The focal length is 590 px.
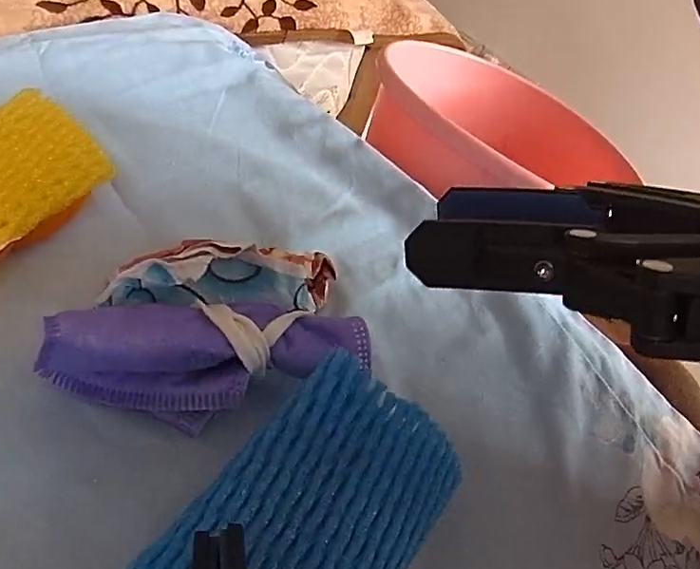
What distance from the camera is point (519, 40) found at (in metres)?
1.372

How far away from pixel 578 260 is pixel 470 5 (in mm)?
1496

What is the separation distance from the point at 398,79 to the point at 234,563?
31.6cm

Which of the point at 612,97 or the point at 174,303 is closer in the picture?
the point at 174,303

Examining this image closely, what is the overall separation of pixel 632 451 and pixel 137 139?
26.9cm

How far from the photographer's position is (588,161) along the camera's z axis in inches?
18.35

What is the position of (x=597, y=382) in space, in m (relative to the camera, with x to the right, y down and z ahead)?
(0.116, 0.039, 0.250)

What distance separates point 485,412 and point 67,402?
150 mm

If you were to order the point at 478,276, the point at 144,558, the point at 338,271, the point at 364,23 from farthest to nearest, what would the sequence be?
the point at 364,23 → the point at 338,271 → the point at 478,276 → the point at 144,558

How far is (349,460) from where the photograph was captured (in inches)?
5.86

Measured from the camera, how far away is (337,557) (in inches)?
5.16

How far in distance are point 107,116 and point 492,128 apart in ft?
1.139

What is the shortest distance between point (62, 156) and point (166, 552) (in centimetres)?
13.0

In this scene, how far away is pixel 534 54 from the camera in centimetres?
136.2

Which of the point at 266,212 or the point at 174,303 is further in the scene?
the point at 266,212

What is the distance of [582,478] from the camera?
210 mm

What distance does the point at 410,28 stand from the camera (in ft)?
2.149

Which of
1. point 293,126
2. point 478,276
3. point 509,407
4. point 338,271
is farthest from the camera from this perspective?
point 293,126

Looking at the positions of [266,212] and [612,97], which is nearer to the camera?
[266,212]

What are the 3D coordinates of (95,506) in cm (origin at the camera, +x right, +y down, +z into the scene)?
(-6.6, 5.8, 13.6)

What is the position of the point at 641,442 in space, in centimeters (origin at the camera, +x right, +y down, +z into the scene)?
(13.6, 6.3, 23.6)

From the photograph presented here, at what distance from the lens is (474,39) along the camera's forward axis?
144.4 cm

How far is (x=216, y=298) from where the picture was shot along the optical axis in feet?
0.576
